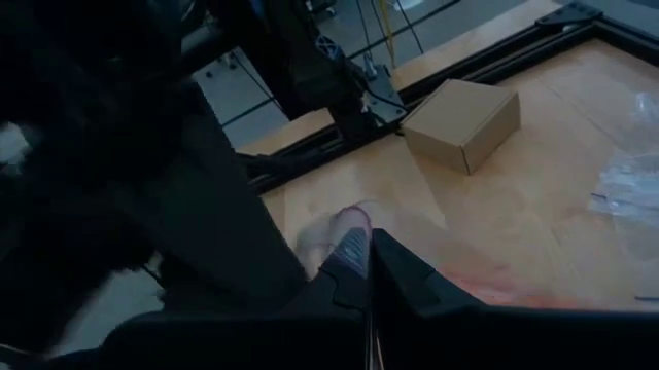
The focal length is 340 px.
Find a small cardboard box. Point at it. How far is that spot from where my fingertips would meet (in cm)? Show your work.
Where the fingertips would meet: pixel (365, 243), depth ≈ 10.9 cm
Small cardboard box: pixel (460, 123), depth ≈ 40.9 cm
Forward = object depth - fingertip depth = 40.9 - 10.9 = 30.0 cm
Right of the fingertips ≈ 14.6 cm
Down from the fingertips ≈ -9.5 cm
Distance = sqrt(forward^2 + right^2 + down^2) = sqrt(30.0^2 + 14.6^2 + (-9.5)^2) = 34.7 cm
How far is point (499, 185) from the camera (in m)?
0.39
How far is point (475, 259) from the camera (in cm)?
34.5
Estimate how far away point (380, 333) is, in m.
0.08
